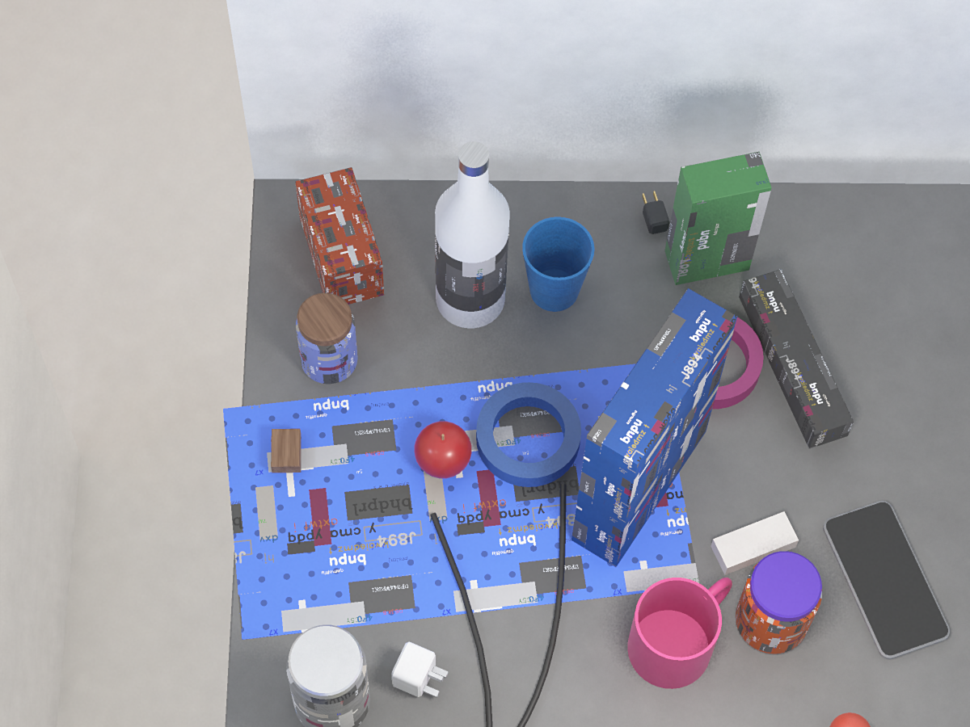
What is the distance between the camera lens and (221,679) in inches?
118.06

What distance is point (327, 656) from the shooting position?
6.634ft

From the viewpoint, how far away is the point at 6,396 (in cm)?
261.5

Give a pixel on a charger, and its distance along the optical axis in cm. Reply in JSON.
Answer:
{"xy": [416, 670], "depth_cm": 211.6}

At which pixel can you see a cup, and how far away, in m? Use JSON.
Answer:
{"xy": [557, 262], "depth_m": 2.345}

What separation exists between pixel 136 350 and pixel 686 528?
1245mm

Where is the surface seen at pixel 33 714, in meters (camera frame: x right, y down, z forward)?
(-0.591, 0.459, 2.800)

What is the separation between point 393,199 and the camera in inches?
94.35

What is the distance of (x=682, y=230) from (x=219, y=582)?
42.93 inches

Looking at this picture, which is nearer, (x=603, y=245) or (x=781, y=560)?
(x=781, y=560)

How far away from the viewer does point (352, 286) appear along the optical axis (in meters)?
2.302

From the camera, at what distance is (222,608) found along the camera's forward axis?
3.044 meters

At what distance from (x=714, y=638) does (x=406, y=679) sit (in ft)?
1.003

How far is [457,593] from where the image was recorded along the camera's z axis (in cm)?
219.6

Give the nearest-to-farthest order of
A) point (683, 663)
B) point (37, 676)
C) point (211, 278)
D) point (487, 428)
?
point (683, 663)
point (487, 428)
point (37, 676)
point (211, 278)

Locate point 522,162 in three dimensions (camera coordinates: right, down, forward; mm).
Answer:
(44, -234, 2493)

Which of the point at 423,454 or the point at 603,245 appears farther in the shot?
the point at 603,245

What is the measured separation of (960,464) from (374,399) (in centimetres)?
62.6

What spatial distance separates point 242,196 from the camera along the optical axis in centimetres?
333.6
